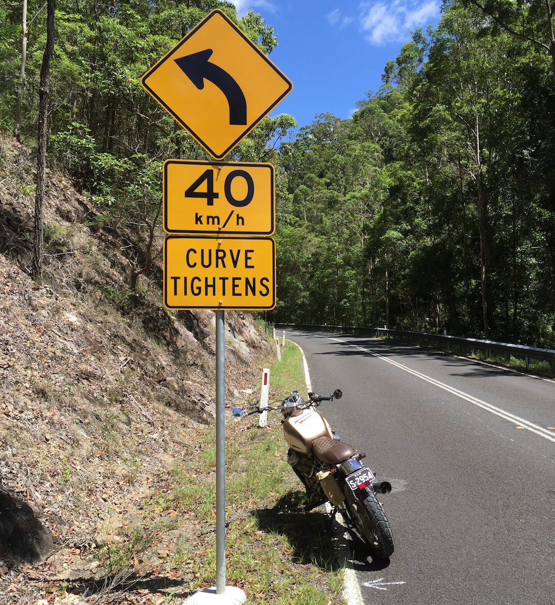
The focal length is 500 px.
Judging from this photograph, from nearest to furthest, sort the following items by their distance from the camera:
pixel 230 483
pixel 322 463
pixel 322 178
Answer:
pixel 322 463
pixel 230 483
pixel 322 178

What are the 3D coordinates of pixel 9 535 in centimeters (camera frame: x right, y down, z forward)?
(-200, 174, 371)

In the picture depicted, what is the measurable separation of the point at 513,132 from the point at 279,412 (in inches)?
822

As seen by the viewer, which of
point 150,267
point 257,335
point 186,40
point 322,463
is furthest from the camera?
point 257,335

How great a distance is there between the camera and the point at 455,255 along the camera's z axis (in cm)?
3200

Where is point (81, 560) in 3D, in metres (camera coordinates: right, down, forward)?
(-1.58, 2.07, 3.99)

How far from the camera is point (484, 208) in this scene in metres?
26.6

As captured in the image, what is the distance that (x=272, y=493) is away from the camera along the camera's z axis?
18.4 ft

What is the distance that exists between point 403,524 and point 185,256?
345cm

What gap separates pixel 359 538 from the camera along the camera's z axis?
181 inches

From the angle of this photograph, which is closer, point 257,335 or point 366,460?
point 366,460

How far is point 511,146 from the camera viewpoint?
24250 millimetres

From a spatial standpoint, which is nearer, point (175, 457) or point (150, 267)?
point (175, 457)

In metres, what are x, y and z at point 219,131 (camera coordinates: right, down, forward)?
(-0.41, -1.21, 3.51)

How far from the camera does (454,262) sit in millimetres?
32312

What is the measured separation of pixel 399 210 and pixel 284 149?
19.5m

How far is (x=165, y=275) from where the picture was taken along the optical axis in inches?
130

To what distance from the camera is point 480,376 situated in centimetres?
1516

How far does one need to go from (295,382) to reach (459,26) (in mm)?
22657

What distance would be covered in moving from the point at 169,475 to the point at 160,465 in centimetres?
31

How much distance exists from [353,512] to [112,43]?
12.3 metres

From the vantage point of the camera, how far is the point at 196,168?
3371 mm

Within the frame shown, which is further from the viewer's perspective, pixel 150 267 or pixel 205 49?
pixel 150 267
